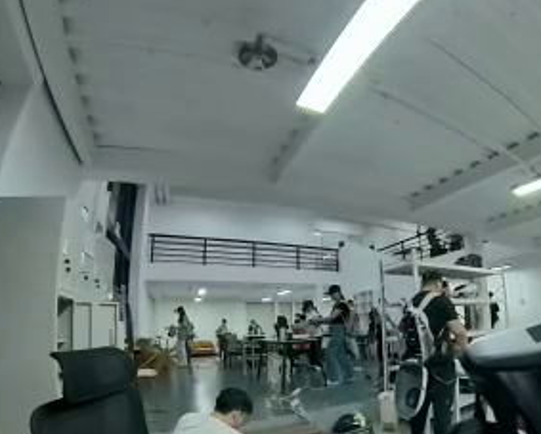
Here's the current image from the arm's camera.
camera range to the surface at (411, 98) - 2.1 m
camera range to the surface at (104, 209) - 3.5 m
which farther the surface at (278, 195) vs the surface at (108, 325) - the surface at (278, 195)
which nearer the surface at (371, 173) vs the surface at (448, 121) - the surface at (448, 121)
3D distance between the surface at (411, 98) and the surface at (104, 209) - 3.5 m
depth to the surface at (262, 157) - 3.1 m
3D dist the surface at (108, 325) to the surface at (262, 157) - 2.1 m
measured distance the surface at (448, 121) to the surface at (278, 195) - 1.9 m
